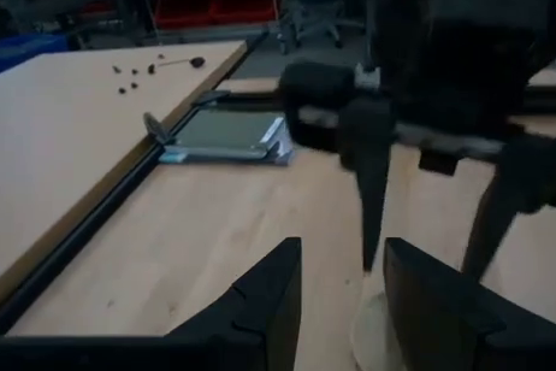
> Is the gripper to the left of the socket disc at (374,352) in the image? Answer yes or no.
Yes
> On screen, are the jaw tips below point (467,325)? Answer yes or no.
No
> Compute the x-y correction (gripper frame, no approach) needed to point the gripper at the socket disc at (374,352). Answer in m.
right 0.045 and down 0.182
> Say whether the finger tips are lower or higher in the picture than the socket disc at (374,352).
Higher
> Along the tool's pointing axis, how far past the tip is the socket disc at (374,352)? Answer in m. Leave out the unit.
0.159
